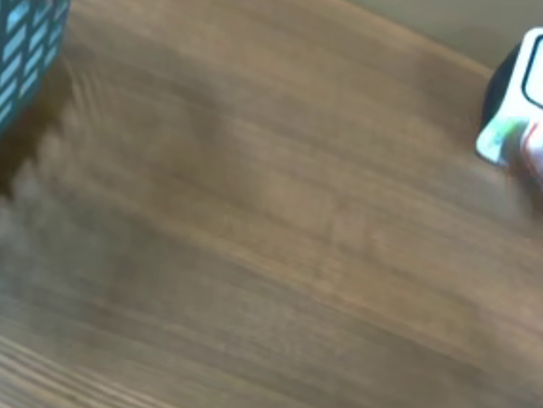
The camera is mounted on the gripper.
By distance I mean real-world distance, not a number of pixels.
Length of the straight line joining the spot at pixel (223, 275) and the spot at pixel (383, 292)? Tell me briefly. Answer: Looks like 0.130 metres.
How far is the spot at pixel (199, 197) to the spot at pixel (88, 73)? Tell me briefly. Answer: About 0.147 metres, straight-line.
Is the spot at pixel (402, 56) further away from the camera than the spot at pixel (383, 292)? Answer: yep
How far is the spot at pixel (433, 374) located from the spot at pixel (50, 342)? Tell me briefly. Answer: That's roughly 0.274 metres.
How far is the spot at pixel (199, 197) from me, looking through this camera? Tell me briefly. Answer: Roughly 0.480 metres.
